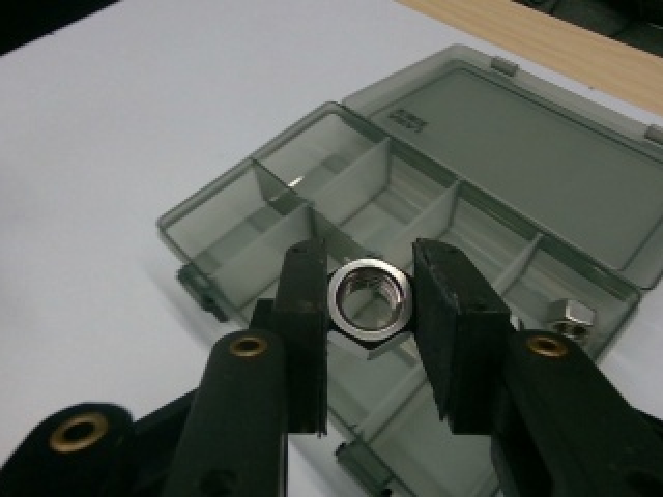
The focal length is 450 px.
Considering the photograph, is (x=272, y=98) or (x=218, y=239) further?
(x=272, y=98)

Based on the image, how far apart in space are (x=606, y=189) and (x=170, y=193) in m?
0.27

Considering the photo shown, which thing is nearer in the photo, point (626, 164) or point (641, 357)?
point (641, 357)

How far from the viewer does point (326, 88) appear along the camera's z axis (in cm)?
35.1

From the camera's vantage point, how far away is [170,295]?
0.843ft

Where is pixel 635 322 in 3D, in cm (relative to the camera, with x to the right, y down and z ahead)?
(15.5, 3.8, 22.9)

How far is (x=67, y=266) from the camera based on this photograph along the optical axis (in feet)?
0.90

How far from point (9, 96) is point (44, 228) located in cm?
16.2

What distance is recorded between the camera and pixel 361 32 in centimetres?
39.0

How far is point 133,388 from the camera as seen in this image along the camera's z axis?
0.749ft

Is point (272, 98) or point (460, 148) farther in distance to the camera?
point (272, 98)

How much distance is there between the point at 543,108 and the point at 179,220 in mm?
252

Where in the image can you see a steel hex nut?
(369, 301)

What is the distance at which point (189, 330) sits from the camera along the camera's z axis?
0.24 metres

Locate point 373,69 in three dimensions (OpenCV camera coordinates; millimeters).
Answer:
(34, -144, 361)

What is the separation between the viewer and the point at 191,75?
37.1 cm

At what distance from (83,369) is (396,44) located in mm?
332

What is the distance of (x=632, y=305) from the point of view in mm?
191
